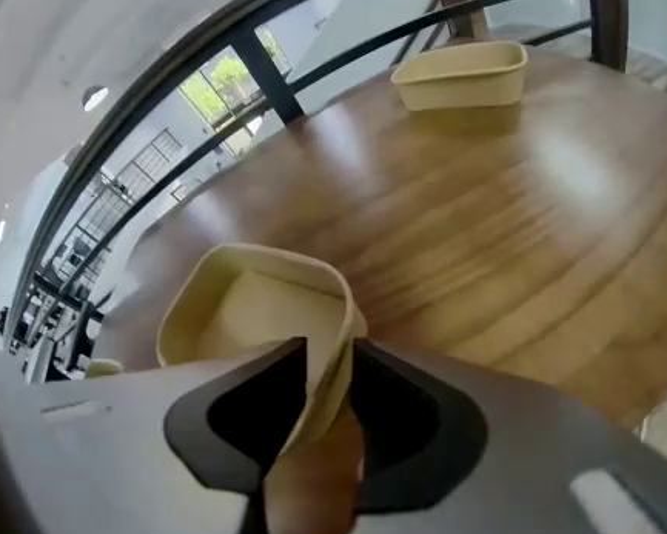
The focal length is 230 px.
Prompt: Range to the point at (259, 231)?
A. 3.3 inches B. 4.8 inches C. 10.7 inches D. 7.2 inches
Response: C. 10.7 inches

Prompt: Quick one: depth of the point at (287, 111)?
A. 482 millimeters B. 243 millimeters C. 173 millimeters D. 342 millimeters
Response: A. 482 millimeters

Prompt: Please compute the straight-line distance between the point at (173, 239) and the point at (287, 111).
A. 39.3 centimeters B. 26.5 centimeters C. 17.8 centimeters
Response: A. 39.3 centimeters

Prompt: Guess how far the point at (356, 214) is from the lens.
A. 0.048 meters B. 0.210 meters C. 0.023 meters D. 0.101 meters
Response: B. 0.210 meters

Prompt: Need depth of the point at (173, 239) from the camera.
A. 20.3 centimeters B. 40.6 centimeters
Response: B. 40.6 centimeters

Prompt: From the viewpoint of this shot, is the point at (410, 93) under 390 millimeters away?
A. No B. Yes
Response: B. Yes

